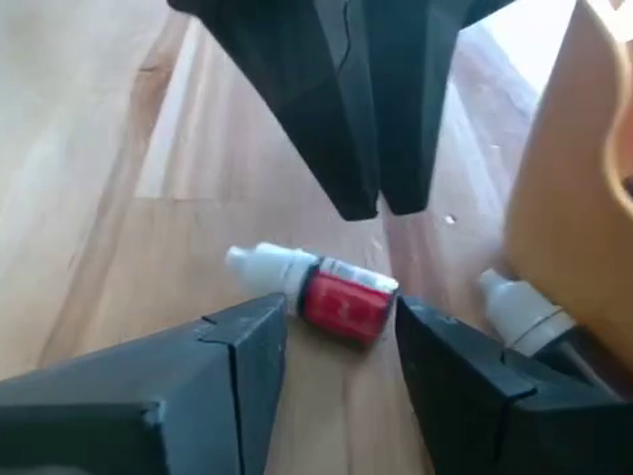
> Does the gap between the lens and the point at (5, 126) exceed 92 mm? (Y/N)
Y
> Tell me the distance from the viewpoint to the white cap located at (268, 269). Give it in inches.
About 4.7 in.
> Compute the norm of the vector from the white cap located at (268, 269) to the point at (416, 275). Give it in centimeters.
roughly 4.7 cm
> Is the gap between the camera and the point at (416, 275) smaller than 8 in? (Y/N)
Y
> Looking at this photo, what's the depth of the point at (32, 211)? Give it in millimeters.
It's roughly 141 mm from the lens.
